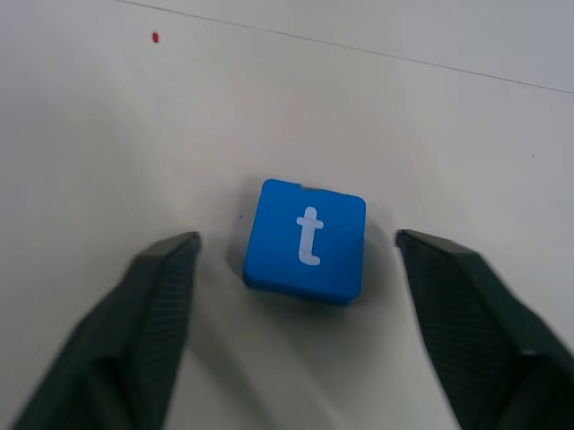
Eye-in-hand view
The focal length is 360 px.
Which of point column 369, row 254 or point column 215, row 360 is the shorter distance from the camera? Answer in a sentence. Comparing point column 369, row 254 with point column 215, row 360, the nearer to the camera is point column 215, row 360.
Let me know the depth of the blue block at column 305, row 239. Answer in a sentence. The camera depth at the blue block at column 305, row 239 is 9.6 centimeters.
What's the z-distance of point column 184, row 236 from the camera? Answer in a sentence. Seen from the camera, point column 184, row 236 lies at a depth of 9.7 centimeters.
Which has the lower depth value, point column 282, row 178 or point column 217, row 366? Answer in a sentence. Comparing point column 282, row 178 and point column 217, row 366, the smaller distance from the camera belongs to point column 217, row 366.
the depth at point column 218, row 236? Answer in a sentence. Point column 218, row 236 has a depth from the camera of 10.6 centimeters.
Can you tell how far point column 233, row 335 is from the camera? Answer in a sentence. The estimated depth of point column 233, row 335 from the camera is 9.3 centimeters.
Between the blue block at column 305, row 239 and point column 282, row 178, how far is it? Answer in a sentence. The estimated distance from the blue block at column 305, row 239 to point column 282, row 178 is 3.0 centimeters.
